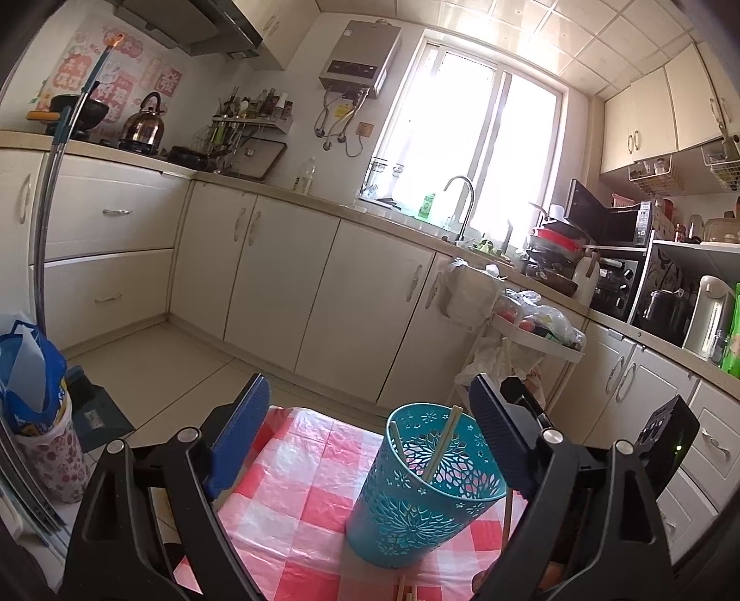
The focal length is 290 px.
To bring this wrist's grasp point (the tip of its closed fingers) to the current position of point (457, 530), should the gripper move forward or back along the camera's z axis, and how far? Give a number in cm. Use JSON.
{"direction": "forward", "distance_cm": 4.2}

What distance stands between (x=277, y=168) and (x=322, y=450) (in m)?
1.58

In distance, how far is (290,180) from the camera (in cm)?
150.1

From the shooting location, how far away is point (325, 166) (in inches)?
58.81

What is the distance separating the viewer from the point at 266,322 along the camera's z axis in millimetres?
1141

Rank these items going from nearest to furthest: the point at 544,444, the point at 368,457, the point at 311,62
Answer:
the point at 544,444, the point at 368,457, the point at 311,62

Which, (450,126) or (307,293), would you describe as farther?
(450,126)

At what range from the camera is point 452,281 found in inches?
36.65

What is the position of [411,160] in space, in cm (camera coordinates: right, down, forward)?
(26.2, -84.0, 154.5)

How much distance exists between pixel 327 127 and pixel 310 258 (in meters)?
0.93

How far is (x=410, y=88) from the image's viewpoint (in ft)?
4.76

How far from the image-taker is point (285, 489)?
0.877 ft

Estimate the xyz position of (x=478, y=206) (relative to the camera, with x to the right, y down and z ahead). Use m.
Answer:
(0.663, -0.564, 1.550)

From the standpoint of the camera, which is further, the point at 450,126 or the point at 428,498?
the point at 450,126

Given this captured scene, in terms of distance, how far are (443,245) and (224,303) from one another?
94.7cm

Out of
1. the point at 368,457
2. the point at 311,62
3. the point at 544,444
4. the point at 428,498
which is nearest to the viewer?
the point at 544,444

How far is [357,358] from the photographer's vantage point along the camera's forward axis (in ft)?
3.68

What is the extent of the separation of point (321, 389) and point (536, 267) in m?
1.06

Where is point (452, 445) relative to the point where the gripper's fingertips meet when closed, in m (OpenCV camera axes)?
(0.092, 0.123, 0.141)

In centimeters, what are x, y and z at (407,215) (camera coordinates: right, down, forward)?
(22.0, -47.4, 152.4)

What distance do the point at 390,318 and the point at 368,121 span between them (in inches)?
45.96

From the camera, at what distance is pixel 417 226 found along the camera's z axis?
1.52 meters

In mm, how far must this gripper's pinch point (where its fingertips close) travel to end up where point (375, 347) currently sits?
983

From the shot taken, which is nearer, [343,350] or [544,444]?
[544,444]

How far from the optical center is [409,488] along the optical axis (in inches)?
6.72

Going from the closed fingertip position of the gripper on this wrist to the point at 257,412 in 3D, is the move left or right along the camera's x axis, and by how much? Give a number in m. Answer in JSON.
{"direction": "left", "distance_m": 0.043}

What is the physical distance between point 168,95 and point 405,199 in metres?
1.59
